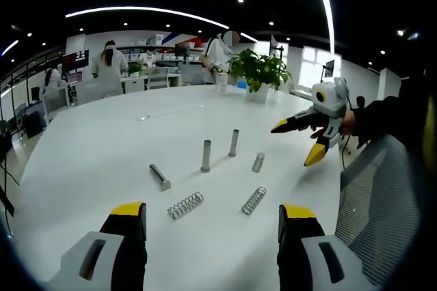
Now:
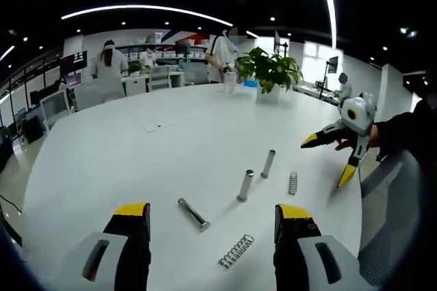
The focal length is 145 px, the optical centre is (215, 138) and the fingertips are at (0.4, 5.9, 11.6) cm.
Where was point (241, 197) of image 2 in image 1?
[203, 168]
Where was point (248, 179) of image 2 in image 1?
[206, 148]
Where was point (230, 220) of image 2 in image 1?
[190, 184]
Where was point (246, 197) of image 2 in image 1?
[209, 168]
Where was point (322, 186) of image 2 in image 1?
[293, 170]
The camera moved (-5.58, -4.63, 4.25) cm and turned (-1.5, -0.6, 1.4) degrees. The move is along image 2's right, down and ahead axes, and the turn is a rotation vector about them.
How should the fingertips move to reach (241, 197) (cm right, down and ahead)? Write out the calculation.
Same point in image 1: (203, 168)
Lens distortion: small
With the camera's turn undone = (203, 168) rotated by (1.5, 0.6, -1.4) degrees = (205, 164)
Parallax in x = 205 − 241 = -36 px
Pixels from centre = 205 − 215 = -10 px
Depth = (focal length × move right − pixels from centre × move ahead) / parallax = (145 × (-5.58) − (-10) × 4.25) / (-36) = (-809.1 − (-42.5)) / (-36) = -766.6 / (-36) = 21.3 cm
Right of the camera ≈ 4.0 cm
Down from the camera ≈ 9.3 cm
Offset = (right, down, depth) − fingertips = (4.0, 9.3, 21.3) − (0.4, 5.9, 11.6) = (3.6, 3.4, 9.7) cm
Between the fingers? no
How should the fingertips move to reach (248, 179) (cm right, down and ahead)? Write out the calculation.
Same point in image 1: (206, 148)
Lens distortion: small
With the camera's turn undone = (206, 148) rotated by (1.5, 0.6, -1.4) degrees = (208, 144)
Parallax in x = 208 − 248 = -40 px
Pixels from centre = 208 − 215 = -7 px
Depth = (focal length × move right − pixels from centre × move ahead) / parallax = (145 × (-5.58) − (-7) × 4.25) / (-40) = (-809.1 − (-29.75)) / (-40) = -779.35 / (-40) = 19.5 cm
Right of the camera ≈ 4.6 cm
Down from the camera ≈ 5.7 cm
Offset = (right, down, depth) − fingertips = (4.6, 5.7, 19.5) − (0.4, 5.9, 11.6) = (4.2, -0.2, 7.9) cm
Between the fingers? no
